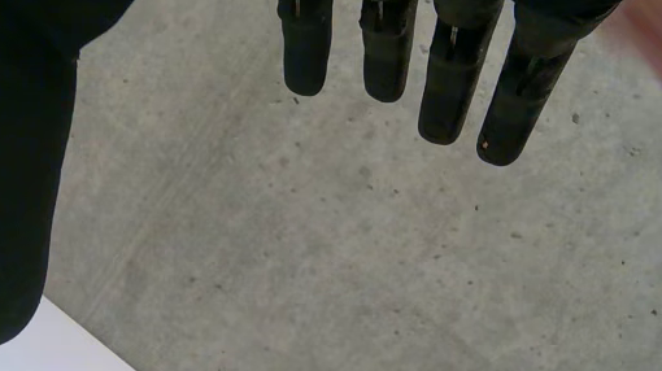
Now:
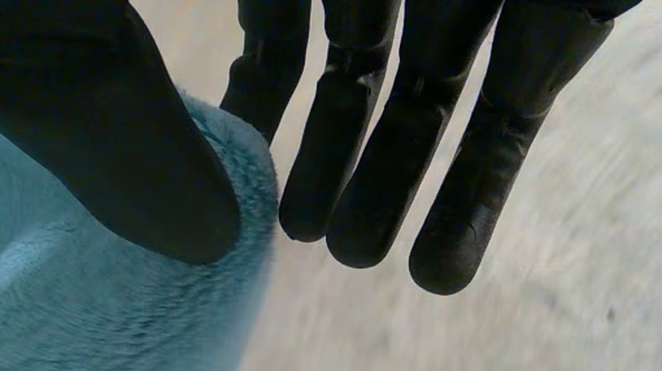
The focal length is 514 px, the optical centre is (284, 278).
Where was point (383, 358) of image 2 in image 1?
[366, 193]
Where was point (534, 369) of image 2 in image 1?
[507, 180]
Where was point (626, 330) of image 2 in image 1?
[589, 131]
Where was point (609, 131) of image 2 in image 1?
out of view
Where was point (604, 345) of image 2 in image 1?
[569, 149]
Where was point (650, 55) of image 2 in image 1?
out of view
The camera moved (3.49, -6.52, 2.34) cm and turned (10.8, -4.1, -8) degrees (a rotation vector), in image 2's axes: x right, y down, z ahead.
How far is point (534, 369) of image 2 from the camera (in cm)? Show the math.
Same point in image 1: (507, 180)
Lens distortion: small
Without the rotation = (507, 180) rotated by (-10.8, 4.1, 8) degrees = (554, 311)
Parallax in y = 311 - 369 = -58 px
Pixels from centre = 311 - 278 = 33 px
Depth = (focal length * move down - pixels from centre * move ahead) / parallax = (514 * (-6.52) - 33 * 2.34) / (-58) = (-3351.28 - 77.22) / (-58) = -3428.5 / (-58) = 59.1 cm
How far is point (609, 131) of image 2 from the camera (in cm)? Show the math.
Same point in image 1: out of view, so can't triangulate
Depth ~ 59.9 cm
